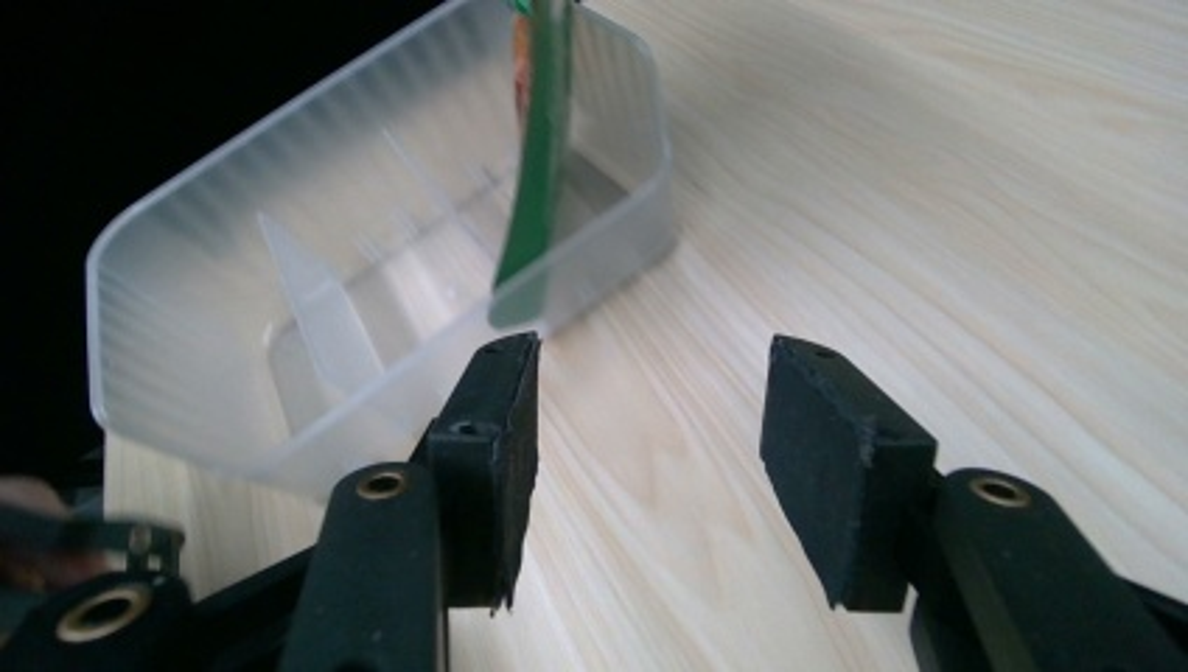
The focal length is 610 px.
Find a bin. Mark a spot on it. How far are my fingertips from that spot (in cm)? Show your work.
Where the fingertips would meet: at (641, 371), depth ≈ 11.2 cm
Bin: at (180, 306), depth ≈ 29.5 cm
Forward = object depth - fingertip depth = 29.5 - 11.2 = 18.3 cm
Right of the fingertips ≈ -21.0 cm
Down from the fingertips ≈ -2.1 cm
Distance = sqrt(forward^2 + right^2 + down^2) = sqrt(18.3^2 + (-21.0)^2 + (-2.1)^2) = 27.9 cm
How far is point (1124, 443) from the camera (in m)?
0.192
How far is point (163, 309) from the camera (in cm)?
28.4
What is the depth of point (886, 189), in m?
0.276
